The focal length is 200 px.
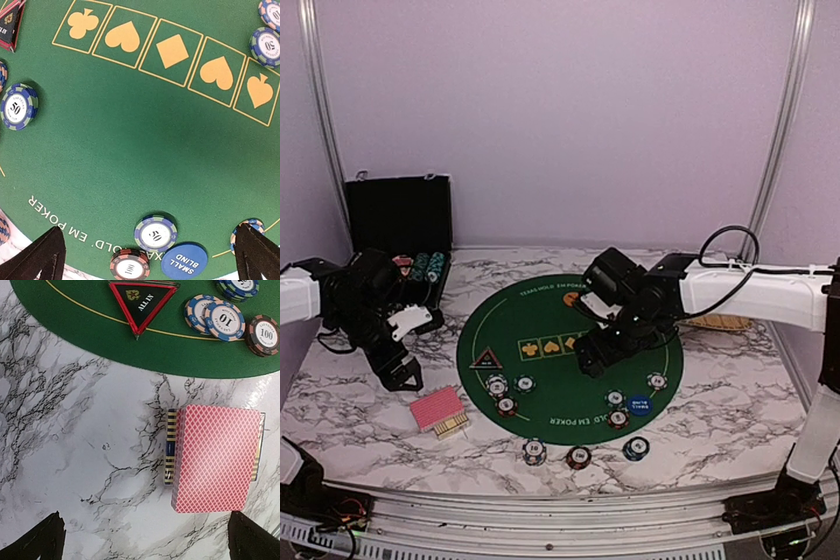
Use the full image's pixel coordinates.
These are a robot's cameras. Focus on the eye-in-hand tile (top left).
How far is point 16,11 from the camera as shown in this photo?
0.161m

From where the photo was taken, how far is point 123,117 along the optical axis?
0.560 feet

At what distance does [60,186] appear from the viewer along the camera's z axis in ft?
0.585

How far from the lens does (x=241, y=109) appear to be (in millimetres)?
166

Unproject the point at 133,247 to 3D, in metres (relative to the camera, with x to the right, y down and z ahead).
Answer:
(-0.007, 0.106, 0.180)

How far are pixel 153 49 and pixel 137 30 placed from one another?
0.078ft

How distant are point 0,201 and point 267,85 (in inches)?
12.08

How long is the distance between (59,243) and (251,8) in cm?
25.6

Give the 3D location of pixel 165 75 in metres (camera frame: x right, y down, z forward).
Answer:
(0.022, -0.055, 0.166)

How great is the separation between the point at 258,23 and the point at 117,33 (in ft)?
0.469

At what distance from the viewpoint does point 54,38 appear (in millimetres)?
167

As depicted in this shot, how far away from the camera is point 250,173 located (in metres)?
0.170

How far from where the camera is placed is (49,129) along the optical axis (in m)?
0.174

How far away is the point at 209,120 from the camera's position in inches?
6.61
